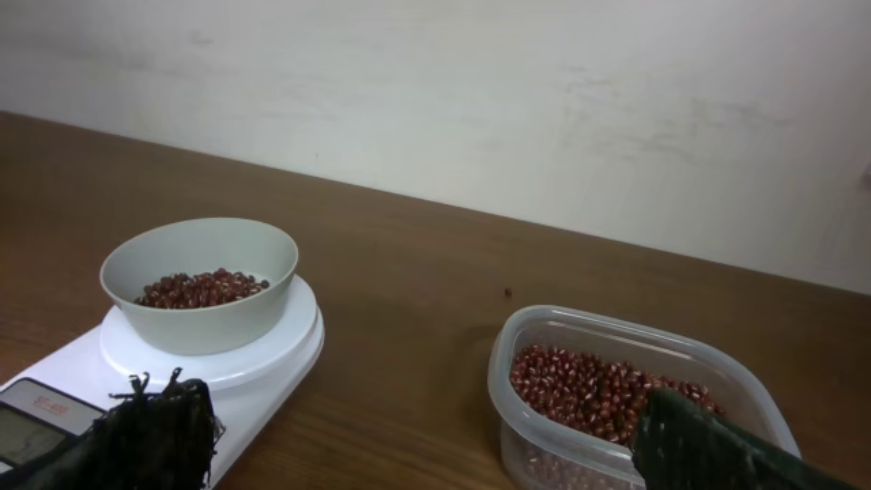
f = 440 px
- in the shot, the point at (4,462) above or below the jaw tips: below
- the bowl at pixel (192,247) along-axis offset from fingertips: 0.235 metres
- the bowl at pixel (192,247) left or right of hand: left
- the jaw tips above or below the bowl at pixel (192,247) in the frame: below
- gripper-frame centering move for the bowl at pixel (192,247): 0.186 metres to the left, then 0.072 metres down
